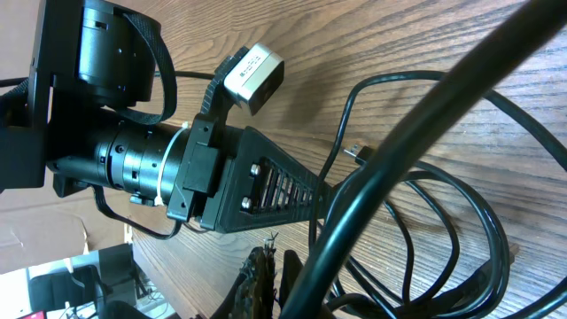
Work out whether the spot at x=19, y=160 or the spot at x=67, y=213 is the more distant one.

the spot at x=67, y=213

Work out whether the spot at x=101, y=121 or the spot at x=80, y=265 is the more distant one.

the spot at x=80, y=265

Work out whether the spot at x=451, y=146 or the spot at x=169, y=291 is the more distant one.

the spot at x=169, y=291

At what distance from the camera does the spot at x=330, y=33 appear? A rough figure will do.

270 millimetres

